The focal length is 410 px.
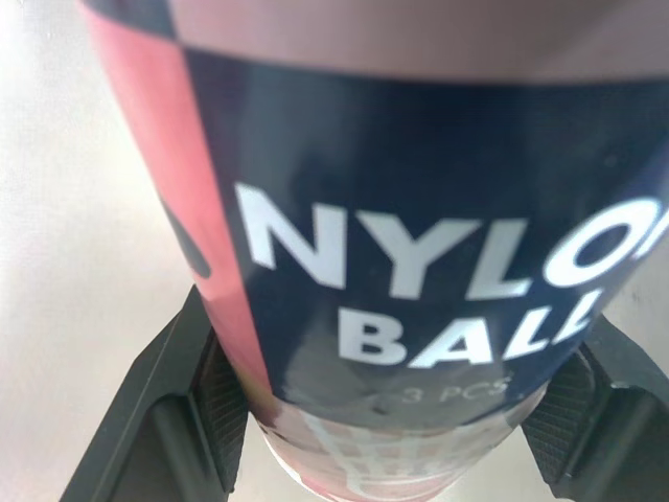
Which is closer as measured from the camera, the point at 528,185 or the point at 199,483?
the point at 528,185

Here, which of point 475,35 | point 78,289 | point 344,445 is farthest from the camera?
point 78,289

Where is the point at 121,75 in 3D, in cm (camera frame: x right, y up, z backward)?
(-2.3, 1.8, -4.3)

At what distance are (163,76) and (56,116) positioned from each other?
0.151 metres

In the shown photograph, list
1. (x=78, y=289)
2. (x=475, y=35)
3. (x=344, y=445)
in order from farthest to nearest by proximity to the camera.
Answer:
(x=78, y=289)
(x=344, y=445)
(x=475, y=35)

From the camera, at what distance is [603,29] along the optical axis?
32 millimetres

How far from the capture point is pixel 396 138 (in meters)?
0.036

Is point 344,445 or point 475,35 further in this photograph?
point 344,445

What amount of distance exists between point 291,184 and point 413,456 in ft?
0.154

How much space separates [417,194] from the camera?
38 millimetres

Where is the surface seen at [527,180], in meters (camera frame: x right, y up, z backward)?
(0.017, 0.006, -0.037)

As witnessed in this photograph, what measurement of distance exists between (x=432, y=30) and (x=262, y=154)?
0.060 ft

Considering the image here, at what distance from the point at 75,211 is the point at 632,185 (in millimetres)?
170

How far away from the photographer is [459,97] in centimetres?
3.4

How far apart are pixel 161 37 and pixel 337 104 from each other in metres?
0.017

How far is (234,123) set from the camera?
38mm

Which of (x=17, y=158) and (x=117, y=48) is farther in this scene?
(x=17, y=158)

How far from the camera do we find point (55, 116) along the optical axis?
6.10 inches

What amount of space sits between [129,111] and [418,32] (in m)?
0.034

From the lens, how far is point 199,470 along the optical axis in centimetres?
6.2

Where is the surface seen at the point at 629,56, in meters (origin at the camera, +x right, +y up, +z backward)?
(0.024, 0.016, -0.033)

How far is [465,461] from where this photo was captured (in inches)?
2.74

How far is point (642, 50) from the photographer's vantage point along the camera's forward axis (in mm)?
33
